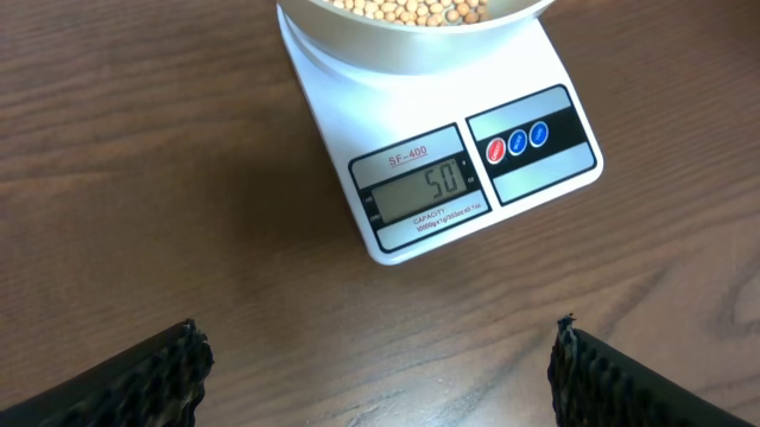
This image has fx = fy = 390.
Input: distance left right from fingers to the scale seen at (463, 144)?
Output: 0.046 m right or so.
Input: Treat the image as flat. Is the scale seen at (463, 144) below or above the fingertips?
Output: The scale seen at (463, 144) appears above the fingertips in the image.
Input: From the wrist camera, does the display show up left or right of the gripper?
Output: Should be right.
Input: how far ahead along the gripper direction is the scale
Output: 0.145 m.
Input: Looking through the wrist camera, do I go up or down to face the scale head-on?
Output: Go up.
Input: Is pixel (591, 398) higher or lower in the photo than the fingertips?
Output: In the photo, pixel (591, 398) appears lower than the fingertips.
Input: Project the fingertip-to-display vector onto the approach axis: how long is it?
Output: 0.131 m or so.
